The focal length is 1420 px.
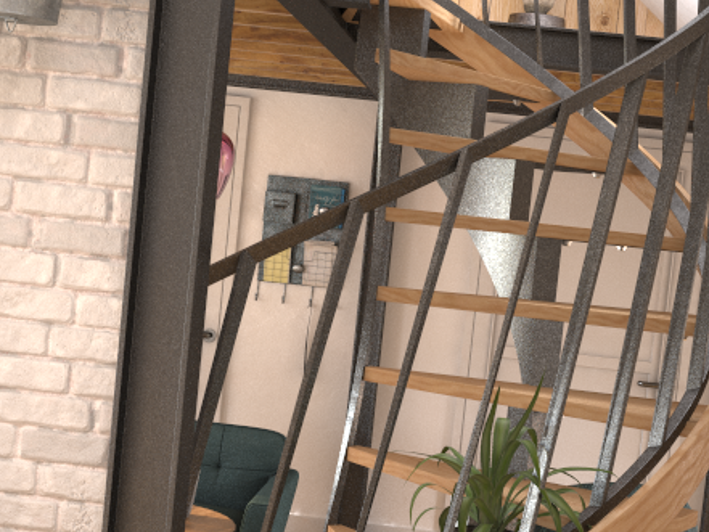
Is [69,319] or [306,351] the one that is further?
[306,351]

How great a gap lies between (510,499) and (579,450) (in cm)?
411

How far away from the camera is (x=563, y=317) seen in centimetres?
396

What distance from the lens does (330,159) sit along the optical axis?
760cm

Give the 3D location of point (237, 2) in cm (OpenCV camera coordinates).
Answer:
(-38, -85, 465)

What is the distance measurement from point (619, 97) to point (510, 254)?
6.81ft

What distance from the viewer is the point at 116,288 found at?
289 cm

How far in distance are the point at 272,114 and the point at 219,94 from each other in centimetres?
482

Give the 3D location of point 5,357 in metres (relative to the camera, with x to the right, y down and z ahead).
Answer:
(-0.71, 0.19, 2.92)

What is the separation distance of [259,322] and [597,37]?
3.09 metres

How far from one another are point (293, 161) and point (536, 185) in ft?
4.25

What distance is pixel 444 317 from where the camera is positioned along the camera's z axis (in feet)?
24.8

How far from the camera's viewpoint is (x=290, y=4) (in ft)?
13.7

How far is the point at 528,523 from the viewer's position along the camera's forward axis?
3166 mm

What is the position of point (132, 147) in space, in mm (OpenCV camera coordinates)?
(-442, -237, 2881)

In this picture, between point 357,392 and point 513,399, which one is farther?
point 357,392

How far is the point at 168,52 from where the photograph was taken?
9.28 ft

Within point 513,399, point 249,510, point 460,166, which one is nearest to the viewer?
point 460,166

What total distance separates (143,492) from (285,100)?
4.94 meters

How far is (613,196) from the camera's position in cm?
321

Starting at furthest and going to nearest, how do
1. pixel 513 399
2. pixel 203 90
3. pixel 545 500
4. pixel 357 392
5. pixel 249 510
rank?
pixel 249 510
pixel 357 392
pixel 513 399
pixel 545 500
pixel 203 90

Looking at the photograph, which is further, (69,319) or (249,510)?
(249,510)

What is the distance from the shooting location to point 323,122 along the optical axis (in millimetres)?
7598
